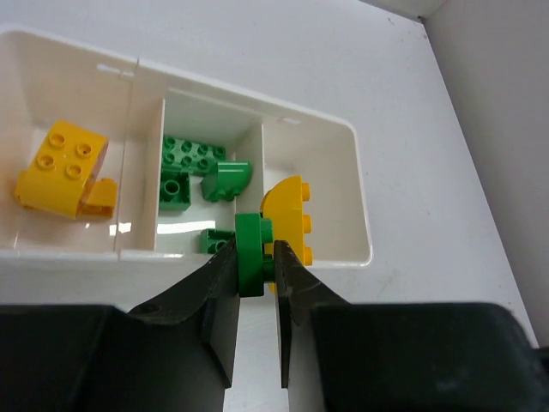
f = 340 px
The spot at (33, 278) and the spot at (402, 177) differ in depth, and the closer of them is the spot at (33, 278).
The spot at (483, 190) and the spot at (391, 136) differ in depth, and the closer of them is the spot at (391, 136).
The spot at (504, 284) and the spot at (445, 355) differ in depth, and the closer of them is the spot at (445, 355).
